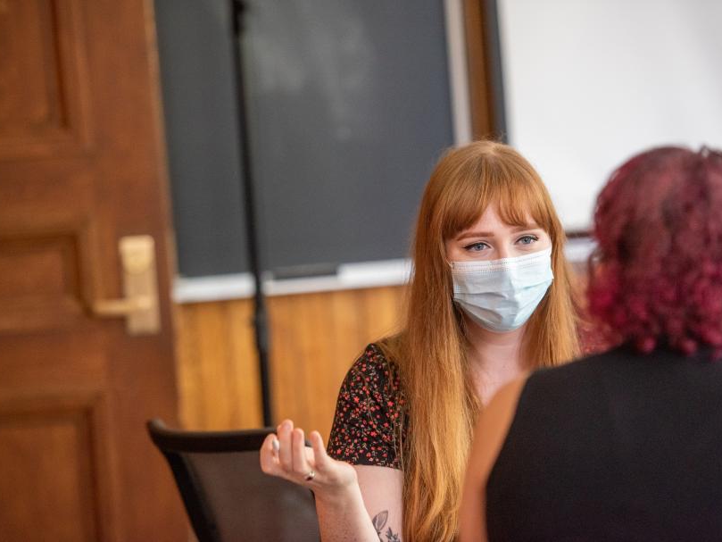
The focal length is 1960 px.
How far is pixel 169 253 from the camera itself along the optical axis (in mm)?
4727

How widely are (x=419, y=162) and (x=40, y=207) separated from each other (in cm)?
165

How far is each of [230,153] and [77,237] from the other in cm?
117

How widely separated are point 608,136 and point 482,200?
307cm

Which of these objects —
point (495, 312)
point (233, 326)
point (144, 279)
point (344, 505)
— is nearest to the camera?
point (344, 505)

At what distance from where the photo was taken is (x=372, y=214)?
599 centimetres

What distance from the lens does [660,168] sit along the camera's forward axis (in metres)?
1.85

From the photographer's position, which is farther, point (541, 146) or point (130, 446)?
point (541, 146)

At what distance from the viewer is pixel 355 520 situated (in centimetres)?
264

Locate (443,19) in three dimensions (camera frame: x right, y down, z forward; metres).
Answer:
(0.26, -0.77, 6.03)

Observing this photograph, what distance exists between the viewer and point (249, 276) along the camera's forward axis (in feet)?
19.1

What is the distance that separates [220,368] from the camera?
5848 mm

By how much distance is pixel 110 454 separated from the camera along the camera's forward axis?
15.5 ft

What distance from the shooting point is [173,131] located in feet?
18.9

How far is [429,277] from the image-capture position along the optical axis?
10.3 feet

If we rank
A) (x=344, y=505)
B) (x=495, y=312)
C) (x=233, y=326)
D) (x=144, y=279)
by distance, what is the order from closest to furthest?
(x=344, y=505), (x=495, y=312), (x=144, y=279), (x=233, y=326)

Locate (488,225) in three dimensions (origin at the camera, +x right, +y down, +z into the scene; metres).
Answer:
(0.20, -0.07, 3.04)

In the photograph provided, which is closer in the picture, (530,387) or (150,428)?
(530,387)

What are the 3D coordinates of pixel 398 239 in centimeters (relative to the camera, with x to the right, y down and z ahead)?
(11, -10, 600)

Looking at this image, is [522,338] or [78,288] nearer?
[522,338]

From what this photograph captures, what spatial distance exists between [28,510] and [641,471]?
10.3ft

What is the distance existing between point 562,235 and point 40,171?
6.22ft

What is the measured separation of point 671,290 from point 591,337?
1.37 metres
